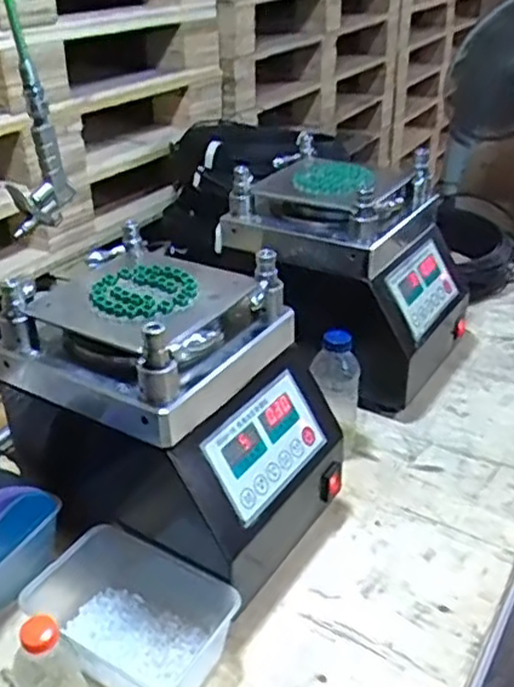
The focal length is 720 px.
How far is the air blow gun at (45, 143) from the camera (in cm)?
77.3
